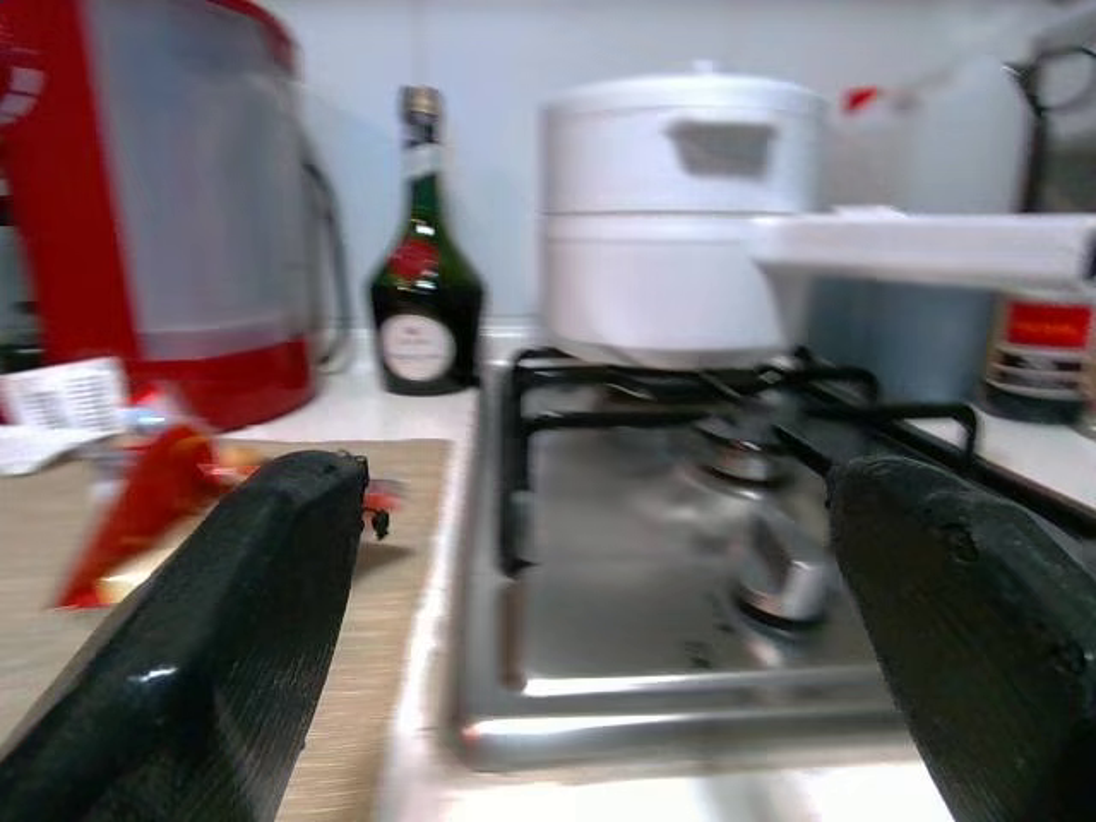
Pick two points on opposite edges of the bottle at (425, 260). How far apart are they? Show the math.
True span ≈ 24.1 cm
Endpoints: (425, 88), (425, 394)
Span in the image = 394 − 88 = 306 px
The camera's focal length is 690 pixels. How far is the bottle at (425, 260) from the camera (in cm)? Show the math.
Depth = focal length × true span / span in the image = 690 × 24.1 / 306 = 54.3 cm
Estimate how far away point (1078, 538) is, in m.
0.292
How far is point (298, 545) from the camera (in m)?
0.074
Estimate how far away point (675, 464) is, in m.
0.354
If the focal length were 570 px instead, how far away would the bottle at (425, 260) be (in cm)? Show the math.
Depth = focal length × true span / span in the image = 570 × 24.1 / 306 = 44.9 cm
